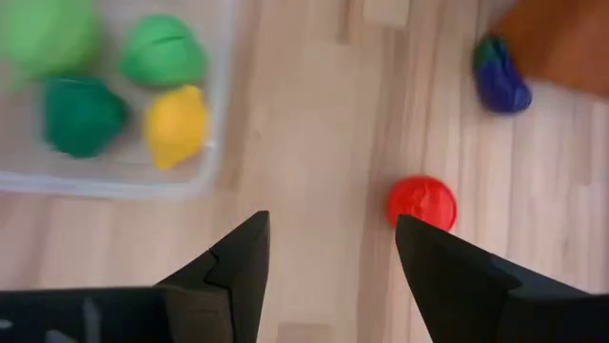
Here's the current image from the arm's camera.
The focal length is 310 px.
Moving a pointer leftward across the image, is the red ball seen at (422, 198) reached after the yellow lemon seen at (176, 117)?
no
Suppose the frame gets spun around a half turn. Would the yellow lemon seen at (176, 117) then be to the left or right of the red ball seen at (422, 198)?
right
